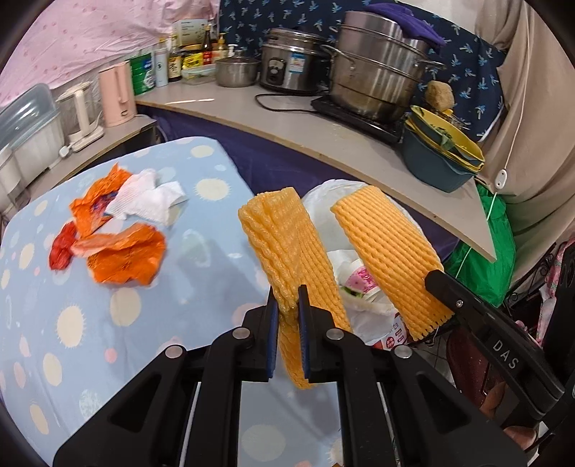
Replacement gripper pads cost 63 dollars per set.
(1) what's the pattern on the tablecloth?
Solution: It has pale round dots scattered over it.
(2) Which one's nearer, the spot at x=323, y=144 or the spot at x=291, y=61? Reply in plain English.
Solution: The spot at x=323, y=144, it seems.
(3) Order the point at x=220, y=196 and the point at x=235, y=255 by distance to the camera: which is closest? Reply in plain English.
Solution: The point at x=235, y=255 is nearer.
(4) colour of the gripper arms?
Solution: black
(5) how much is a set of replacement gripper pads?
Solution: A set costs 63 dollars.
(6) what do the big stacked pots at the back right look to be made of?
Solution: They look like shiny metal, probably steel.
